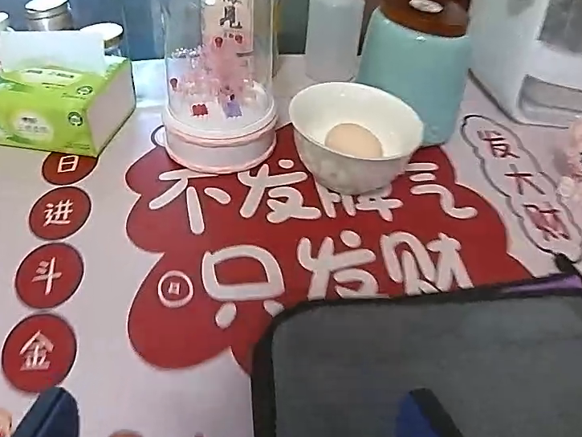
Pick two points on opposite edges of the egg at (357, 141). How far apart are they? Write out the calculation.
Physical size ~ 4.8 cm
Edge pixels: (329, 132), (383, 150)
Apparent size = sqrt((383 - 329)**2 + (150 - 132)**2) = 57 px
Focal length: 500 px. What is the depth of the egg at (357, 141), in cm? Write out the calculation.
Depth = focal length * physical size / apparent size = 500 * 4.8 / 57 = 42.1 cm
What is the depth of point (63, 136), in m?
0.431
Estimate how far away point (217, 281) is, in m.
0.357
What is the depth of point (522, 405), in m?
0.278
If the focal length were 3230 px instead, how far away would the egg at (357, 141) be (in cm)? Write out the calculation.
Depth = focal length * physical size / apparent size = 3230 * 4.8 / 57 = 272.0 cm
